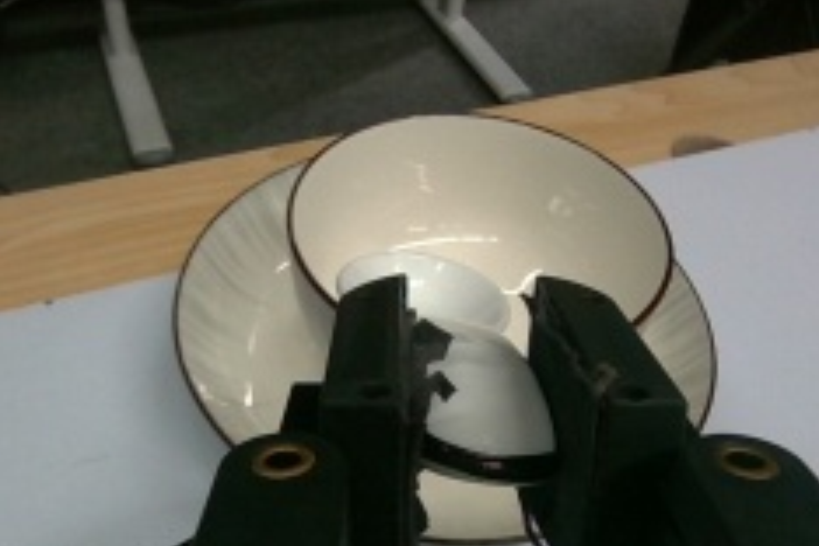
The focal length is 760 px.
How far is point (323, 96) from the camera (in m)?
1.614
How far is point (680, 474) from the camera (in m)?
0.075
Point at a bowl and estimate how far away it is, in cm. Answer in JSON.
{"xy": [477, 190], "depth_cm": 27.0}
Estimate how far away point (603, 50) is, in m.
1.792
